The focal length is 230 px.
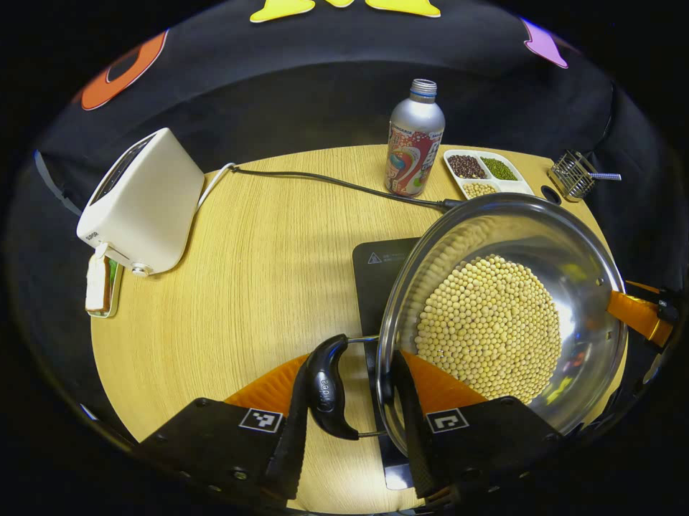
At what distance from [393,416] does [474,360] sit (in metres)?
0.102

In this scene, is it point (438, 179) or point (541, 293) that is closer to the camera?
point (541, 293)

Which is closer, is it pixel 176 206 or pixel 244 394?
pixel 244 394

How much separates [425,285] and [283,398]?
0.137 meters

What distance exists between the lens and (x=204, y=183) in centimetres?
30.3

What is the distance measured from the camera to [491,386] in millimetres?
143

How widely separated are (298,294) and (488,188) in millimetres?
274

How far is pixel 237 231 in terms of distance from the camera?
247 mm

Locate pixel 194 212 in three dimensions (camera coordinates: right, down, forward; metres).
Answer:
(-0.213, -0.073, 0.270)

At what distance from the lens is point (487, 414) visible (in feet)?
0.184

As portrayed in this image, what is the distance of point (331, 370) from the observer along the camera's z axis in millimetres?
116

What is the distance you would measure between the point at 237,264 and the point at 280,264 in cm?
5.1

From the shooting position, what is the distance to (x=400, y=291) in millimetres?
129

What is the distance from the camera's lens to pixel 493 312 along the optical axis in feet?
0.561

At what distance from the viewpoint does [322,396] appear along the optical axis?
0.343ft

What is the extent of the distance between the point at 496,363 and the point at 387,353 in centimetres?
12.4

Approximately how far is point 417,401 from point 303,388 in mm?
60

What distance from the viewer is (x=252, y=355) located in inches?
7.16

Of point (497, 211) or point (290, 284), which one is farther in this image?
point (290, 284)

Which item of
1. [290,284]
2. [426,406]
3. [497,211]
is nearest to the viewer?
[426,406]

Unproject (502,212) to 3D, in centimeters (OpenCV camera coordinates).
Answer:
(12.6, -4.3, 15.0)

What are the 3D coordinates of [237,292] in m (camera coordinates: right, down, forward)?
(-0.108, 0.038, 0.212)

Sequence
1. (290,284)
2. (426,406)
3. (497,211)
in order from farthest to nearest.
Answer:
(290,284) → (497,211) → (426,406)
